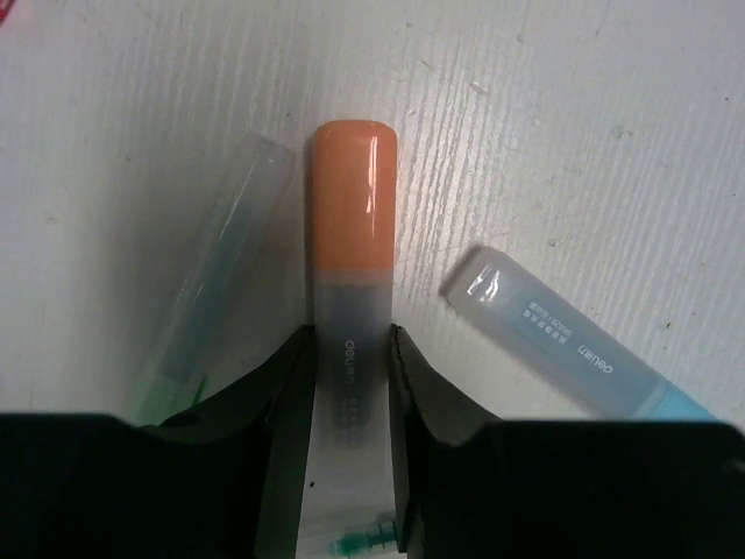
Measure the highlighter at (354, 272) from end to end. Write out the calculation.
True size ≈ 10.1 cm
Edges: (354, 120), (354, 448)
Size in the image = 448 - 120 = 328 px
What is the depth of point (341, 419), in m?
0.14
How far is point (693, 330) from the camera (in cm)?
16.2
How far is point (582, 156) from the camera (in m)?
0.15
